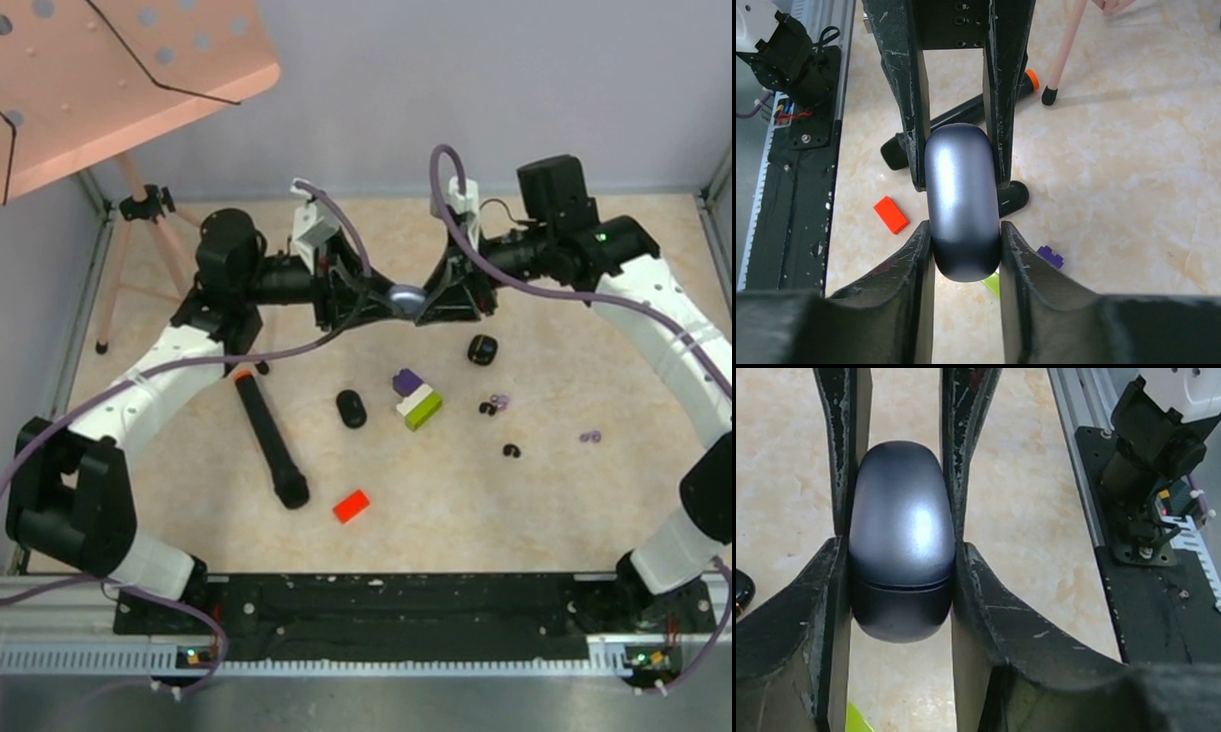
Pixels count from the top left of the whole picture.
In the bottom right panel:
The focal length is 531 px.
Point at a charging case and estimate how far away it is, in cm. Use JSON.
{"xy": [902, 537], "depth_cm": 12.5}
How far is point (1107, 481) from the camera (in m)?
0.579
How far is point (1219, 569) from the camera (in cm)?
55.3
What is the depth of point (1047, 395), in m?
0.706
